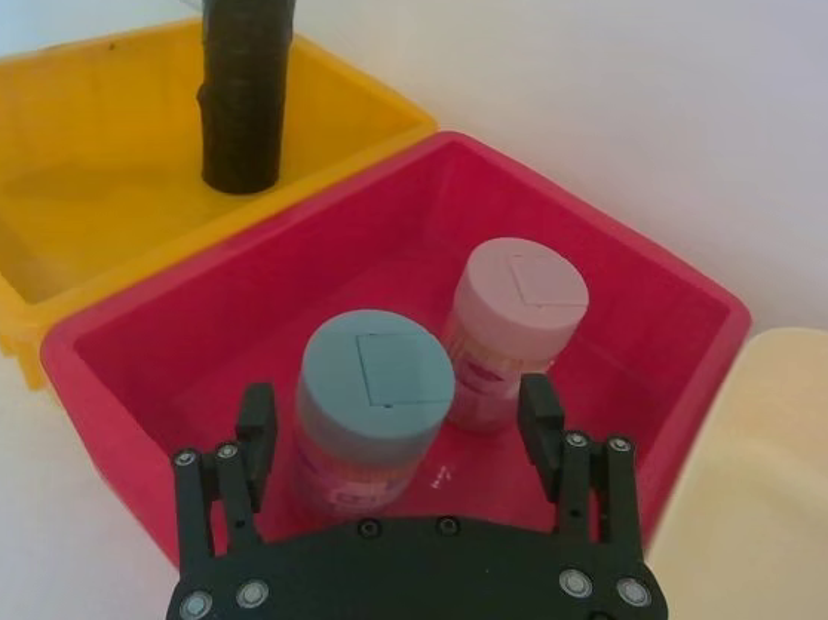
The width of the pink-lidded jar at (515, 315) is 44 mm.
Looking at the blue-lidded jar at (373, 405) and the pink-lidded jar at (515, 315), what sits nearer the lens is the blue-lidded jar.
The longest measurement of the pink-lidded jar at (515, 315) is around 85 mm.
